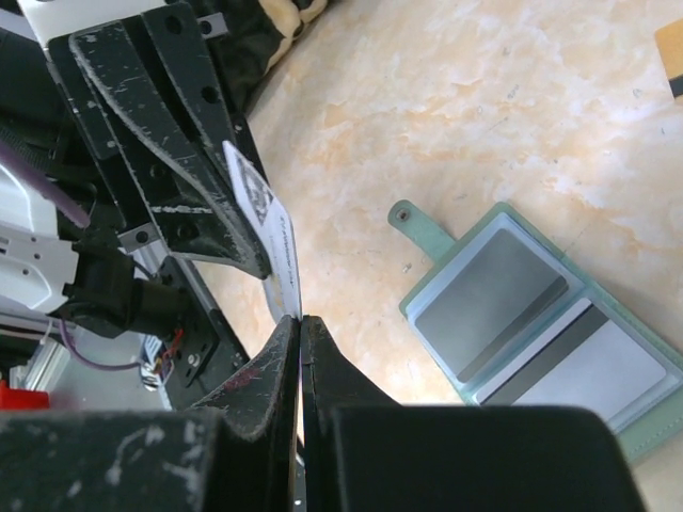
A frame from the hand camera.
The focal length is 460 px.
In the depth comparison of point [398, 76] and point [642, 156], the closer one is point [642, 156].
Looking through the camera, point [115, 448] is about 3.1 centimetres away.
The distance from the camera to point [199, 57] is 19.3 centimetres.
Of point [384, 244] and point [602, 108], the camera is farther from point [384, 244].
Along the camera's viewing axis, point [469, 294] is 29.7 centimetres out.
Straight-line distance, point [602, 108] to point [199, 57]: 23.8 centimetres.
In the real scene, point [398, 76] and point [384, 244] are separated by 16.2 centimetres, point to point.
